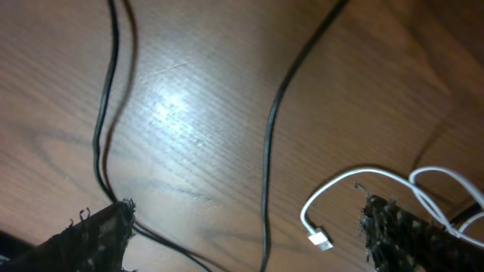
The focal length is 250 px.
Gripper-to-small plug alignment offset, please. Shift 7.5 cm to the right and 11.6 cm down.
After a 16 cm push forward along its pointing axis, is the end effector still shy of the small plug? no
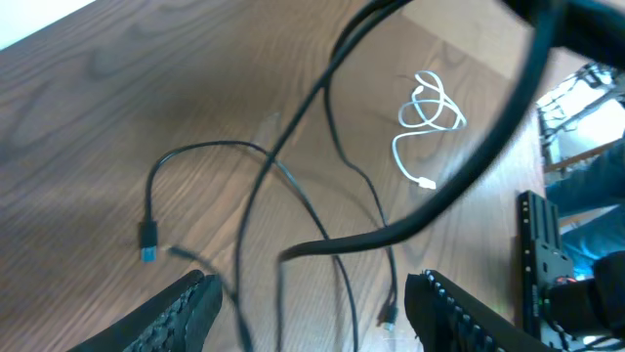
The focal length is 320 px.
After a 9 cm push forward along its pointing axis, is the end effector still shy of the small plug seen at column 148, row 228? yes
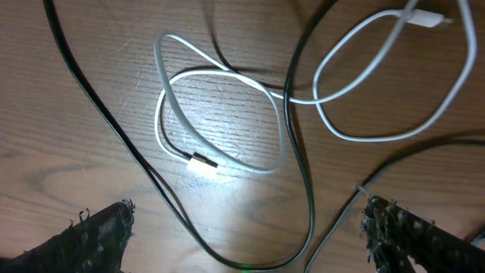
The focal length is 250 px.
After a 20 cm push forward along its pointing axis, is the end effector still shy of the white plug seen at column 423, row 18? no
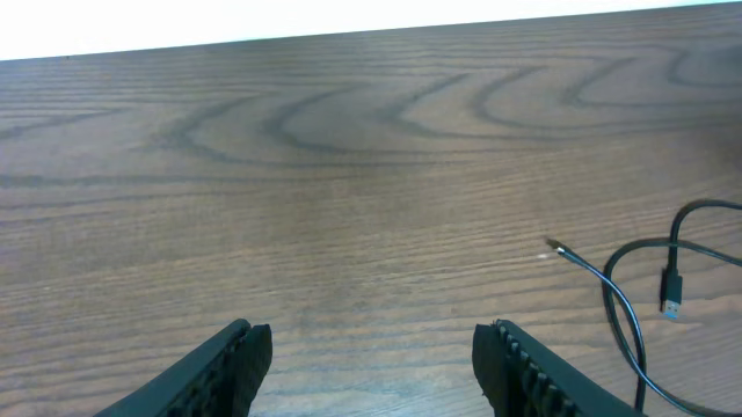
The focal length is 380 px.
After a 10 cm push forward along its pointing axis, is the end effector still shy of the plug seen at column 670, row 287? yes
